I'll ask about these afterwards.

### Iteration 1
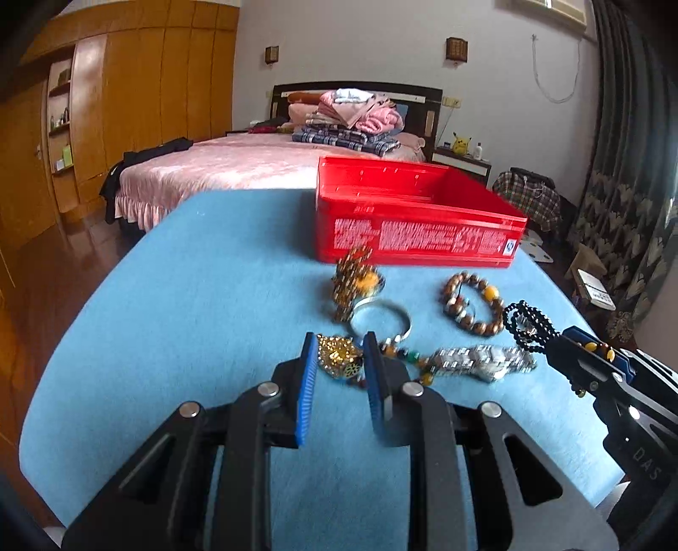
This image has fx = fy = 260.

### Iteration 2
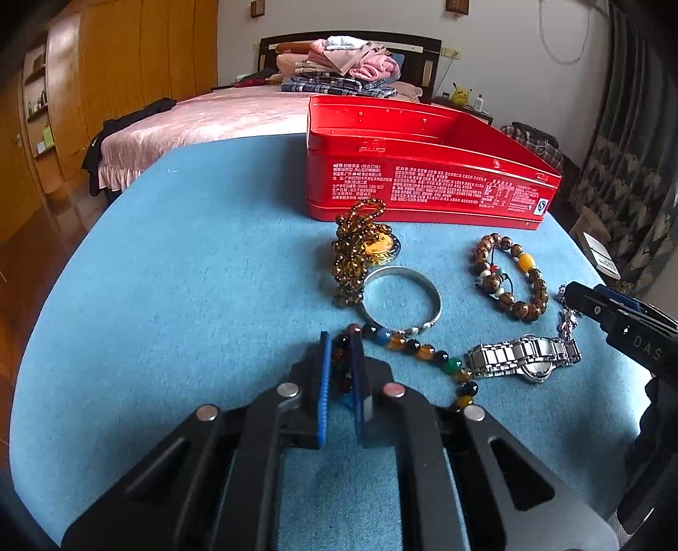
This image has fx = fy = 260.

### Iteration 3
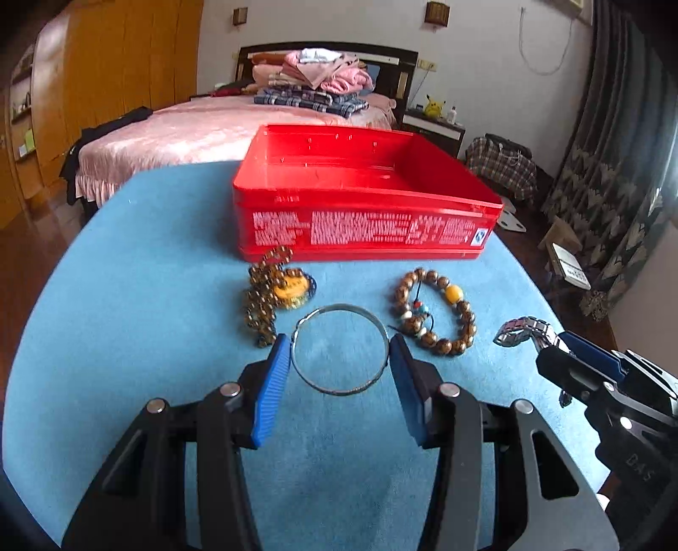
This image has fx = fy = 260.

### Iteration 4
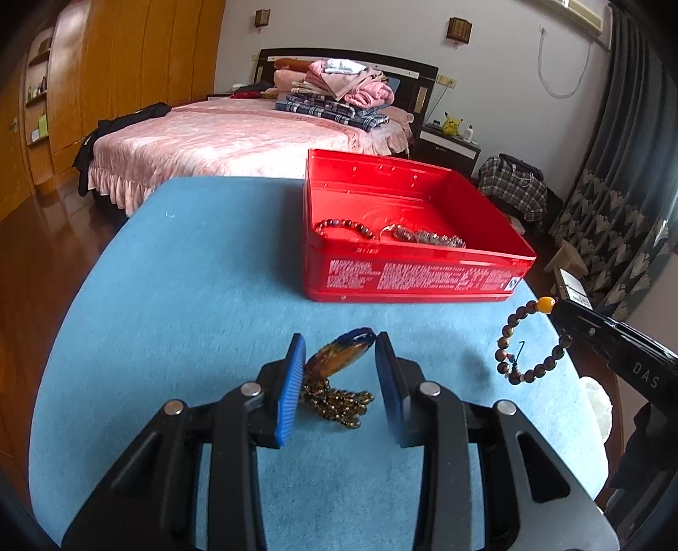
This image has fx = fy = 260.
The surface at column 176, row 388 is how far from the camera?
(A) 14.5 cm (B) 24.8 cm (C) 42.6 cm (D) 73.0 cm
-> A
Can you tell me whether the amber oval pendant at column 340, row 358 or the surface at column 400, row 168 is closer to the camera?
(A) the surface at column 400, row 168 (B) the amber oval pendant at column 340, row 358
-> B
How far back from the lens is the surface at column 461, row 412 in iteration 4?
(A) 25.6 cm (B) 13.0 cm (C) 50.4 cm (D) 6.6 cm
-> D
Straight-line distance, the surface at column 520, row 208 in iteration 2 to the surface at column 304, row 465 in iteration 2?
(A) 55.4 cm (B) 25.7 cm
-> B
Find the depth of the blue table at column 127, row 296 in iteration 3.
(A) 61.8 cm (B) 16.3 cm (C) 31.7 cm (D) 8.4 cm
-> B
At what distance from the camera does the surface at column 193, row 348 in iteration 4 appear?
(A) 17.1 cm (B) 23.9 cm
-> A
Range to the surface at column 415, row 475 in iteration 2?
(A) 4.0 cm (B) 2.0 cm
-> A
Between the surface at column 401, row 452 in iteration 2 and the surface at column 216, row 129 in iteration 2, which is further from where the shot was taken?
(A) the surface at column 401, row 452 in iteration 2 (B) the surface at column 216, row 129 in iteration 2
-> B
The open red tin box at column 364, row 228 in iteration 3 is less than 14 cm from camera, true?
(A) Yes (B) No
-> B
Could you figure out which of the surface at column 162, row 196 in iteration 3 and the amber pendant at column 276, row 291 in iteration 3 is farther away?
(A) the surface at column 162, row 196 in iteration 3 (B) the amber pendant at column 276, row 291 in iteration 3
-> A
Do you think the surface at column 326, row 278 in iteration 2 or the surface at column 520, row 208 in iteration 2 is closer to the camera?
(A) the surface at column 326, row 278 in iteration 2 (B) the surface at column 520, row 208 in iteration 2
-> A
